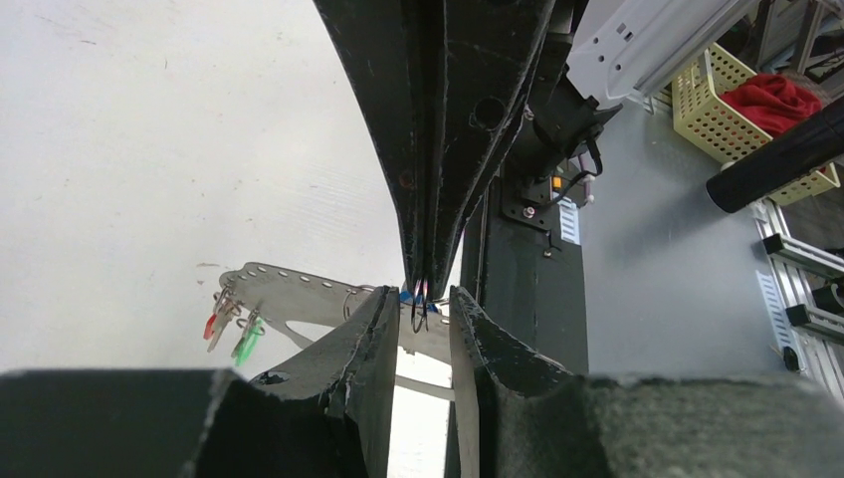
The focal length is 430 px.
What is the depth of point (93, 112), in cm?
38.3
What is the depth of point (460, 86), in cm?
10.2
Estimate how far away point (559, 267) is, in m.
0.506
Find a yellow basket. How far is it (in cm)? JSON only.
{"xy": [711, 123], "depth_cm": 72.6}
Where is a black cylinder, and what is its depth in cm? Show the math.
Location: (807, 146)
Opposite edges: (772, 140), (796, 178)
Apparent size = sqrt((796 - 772)**2 + (178 - 140)**2) = 45 px
Real size ~ 6.5 cm
Distance = focal length * real size / apparent size = 430 * 6.5 / 45 = 62.1 cm
